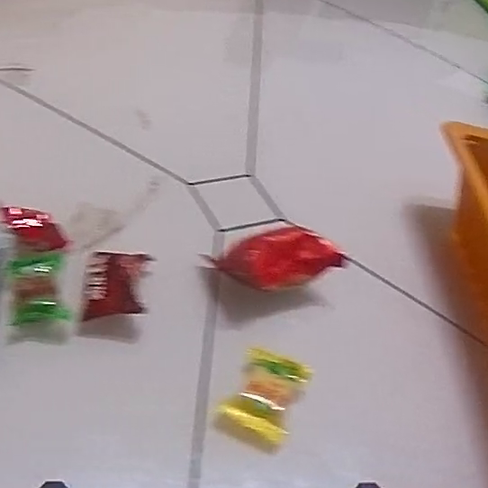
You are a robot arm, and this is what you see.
(1) After a horizontal flip of the picture, which one should I tell a viewer is the rightmost, the dark red candy at (112, 276) or the small red candy at (287, 256)?
Solution: The dark red candy
(2) Suppose a bug flipped the camera feed horizontally. Would the small red candy at (287, 256) then show up to the left or right of the dark red candy at (112, 276)?
Solution: Left
